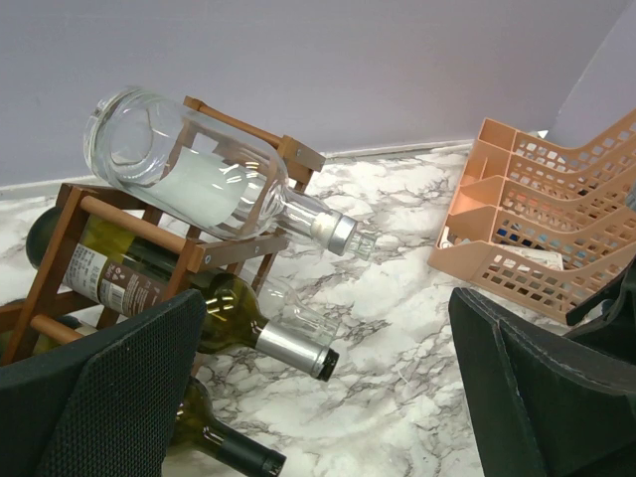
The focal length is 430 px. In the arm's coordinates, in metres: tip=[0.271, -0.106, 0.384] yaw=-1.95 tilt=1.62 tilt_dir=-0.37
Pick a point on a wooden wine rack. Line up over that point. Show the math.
Wooden wine rack: at (22, 317)
Where the gripper would land: below the picture
Gap right in the picture ≈ -0.212 m
Gap up in the picture ≈ 0.098 m
Picture right, in the arm's axes = (cos(yaw), sin(yaw)) = (cos(-1.95), sin(-1.95)) = (-0.370, -0.929)
Picture up, in the arm's axes = (-sin(yaw), cos(yaw)) = (0.929, -0.370)
Move = gap right × picture right + gap up × picture up = -0.212 × (-0.370, -0.929) + 0.098 × (0.929, -0.370) = (0.169, 0.161) m
Goal = tip + move = (0.271, -0.106) + (0.169, 0.161) = (0.440, 0.055) m
Distance to move = √(0.169² + 0.161²) = 0.233 m
Lined up already (within 0.02 m)? 0.233 ≥ 0.02, so no
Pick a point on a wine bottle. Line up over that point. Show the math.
Wine bottle: at (212, 181)
Where the gripper would land: below the picture
Gap right in the picture ≈ -0.082 m
Gap up in the picture ≈ 0.195 m
Picture right, in the arm's axes = (cos(yaw), sin(yaw)) = (cos(-1.95), sin(-1.95)) = (-0.370, -0.929)
Picture up, in the arm's axes = (-sin(yaw), cos(yaw)) = (0.929, -0.370)
Move = gap right × picture right + gap up × picture up = -0.082 × (-0.370, -0.929) + 0.195 × (0.929, -0.370) = (0.211, 0.004) m
Goal = tip + move = (0.271, -0.106) + (0.211, 0.004) = (0.482, -0.102) m
Distance to move = √(0.211² + 0.004²) = 0.211 m
Lined up already (within 0.02 m)? 0.211 ≥ 0.02, so no
